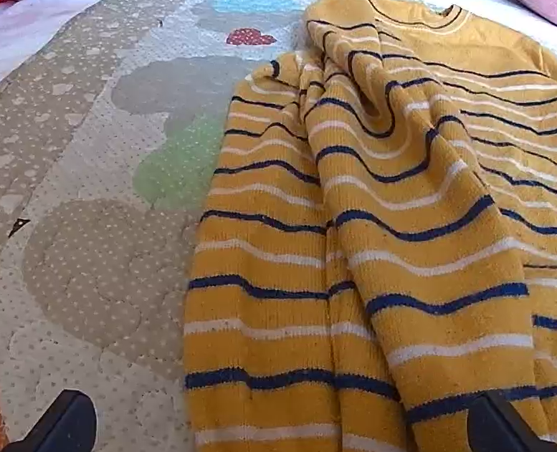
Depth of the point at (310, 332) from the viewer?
About 6.6 in
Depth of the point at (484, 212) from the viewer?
About 6.9 in
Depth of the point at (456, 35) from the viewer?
About 16.6 in
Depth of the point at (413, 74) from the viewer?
About 10.8 in
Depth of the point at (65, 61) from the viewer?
About 13.0 in
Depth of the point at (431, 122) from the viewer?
About 9.8 in
